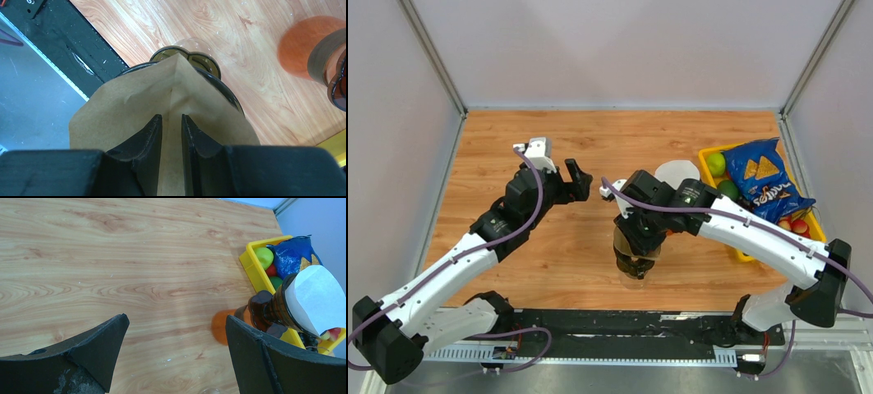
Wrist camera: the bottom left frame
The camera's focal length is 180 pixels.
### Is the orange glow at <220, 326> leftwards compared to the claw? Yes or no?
no

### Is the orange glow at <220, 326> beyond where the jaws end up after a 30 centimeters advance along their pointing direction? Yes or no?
no

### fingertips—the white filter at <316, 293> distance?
228 millimeters

